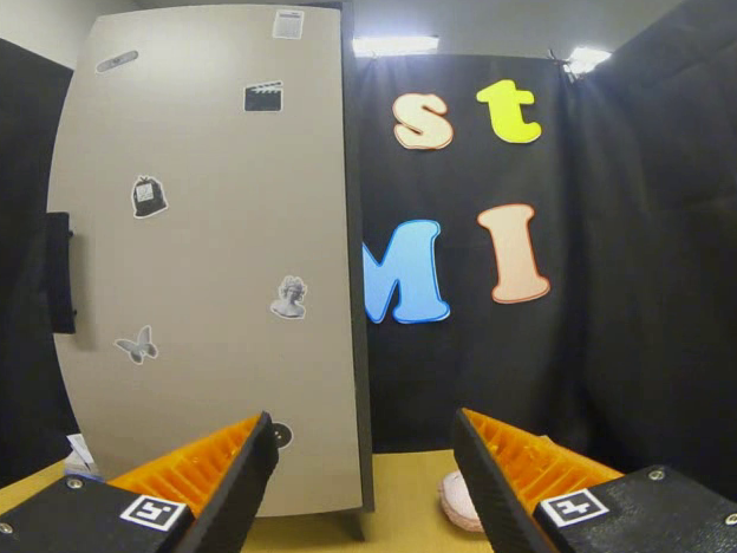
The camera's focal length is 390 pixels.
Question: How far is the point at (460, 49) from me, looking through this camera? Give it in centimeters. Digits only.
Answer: 227.8

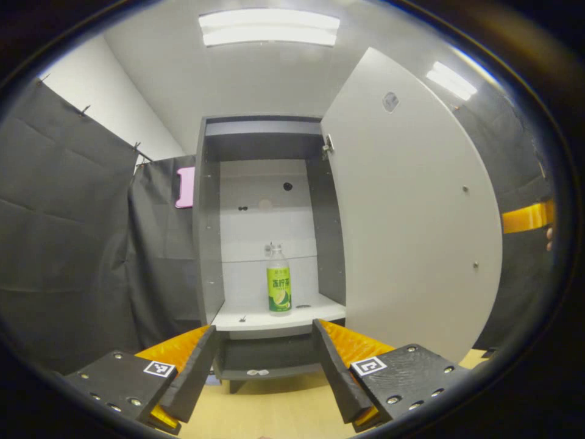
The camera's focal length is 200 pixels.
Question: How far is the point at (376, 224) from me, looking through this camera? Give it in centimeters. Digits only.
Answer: 36.1

